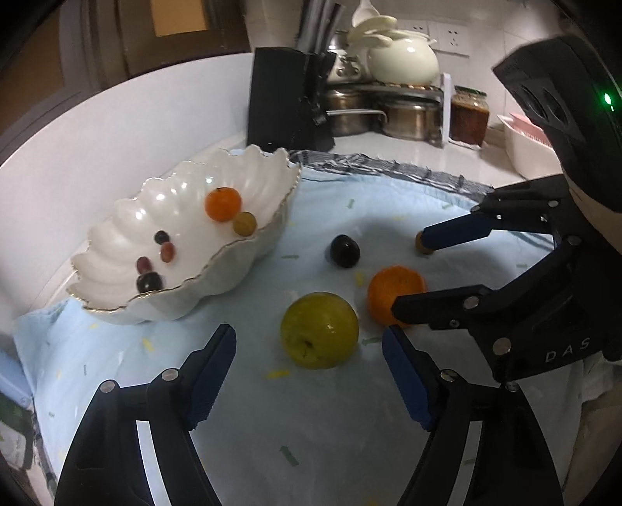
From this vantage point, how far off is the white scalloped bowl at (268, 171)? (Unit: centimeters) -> About 27.7 cm.
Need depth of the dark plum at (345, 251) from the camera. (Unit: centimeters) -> About 20.1 cm.
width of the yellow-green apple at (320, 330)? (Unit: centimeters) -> About 4.8 cm.
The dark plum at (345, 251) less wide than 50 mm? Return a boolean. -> True
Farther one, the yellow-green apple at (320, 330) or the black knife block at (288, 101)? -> The black knife block.
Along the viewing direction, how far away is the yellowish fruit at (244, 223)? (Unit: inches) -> About 9.5 in.
